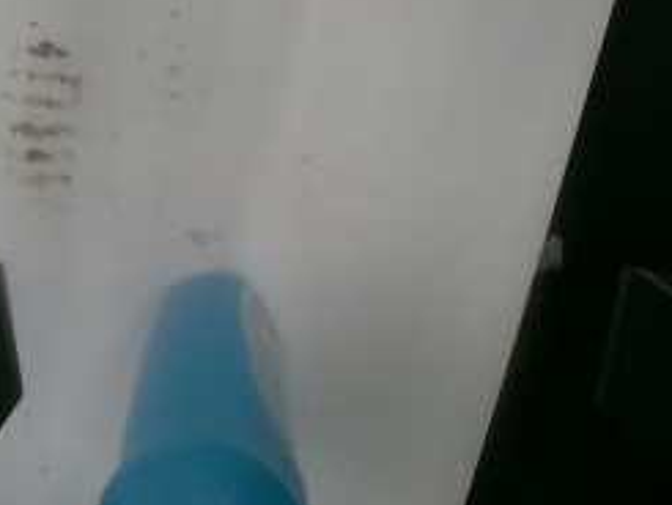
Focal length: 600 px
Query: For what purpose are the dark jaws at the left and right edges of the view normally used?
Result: Gripping objects
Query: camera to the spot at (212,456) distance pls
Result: 13.1 centimeters
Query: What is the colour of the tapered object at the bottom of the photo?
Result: Blue
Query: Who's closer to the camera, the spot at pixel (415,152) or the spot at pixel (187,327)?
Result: The spot at pixel (187,327)
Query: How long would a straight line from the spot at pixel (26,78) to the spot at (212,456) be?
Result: 19.6 centimeters
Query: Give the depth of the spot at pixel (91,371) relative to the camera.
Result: 27.5 centimeters
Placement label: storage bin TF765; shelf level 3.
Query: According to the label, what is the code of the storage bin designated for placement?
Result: TF765
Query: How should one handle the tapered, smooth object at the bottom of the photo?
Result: Grasp it gently and evenly on opposite sides so that it does not slip or become deformed.
